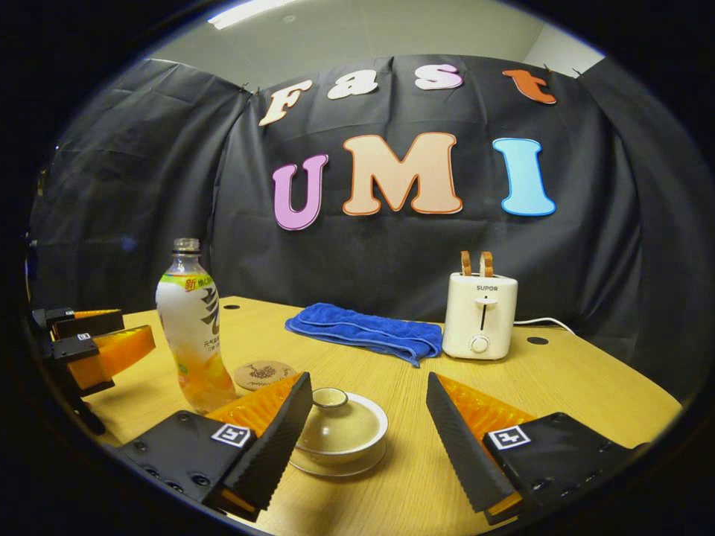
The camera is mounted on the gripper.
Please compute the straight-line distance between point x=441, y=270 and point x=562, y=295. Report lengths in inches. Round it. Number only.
16

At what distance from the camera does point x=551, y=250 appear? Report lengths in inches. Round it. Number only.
20

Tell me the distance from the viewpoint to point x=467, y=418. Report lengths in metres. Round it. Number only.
0.08

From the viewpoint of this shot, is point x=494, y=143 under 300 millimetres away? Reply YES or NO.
NO.

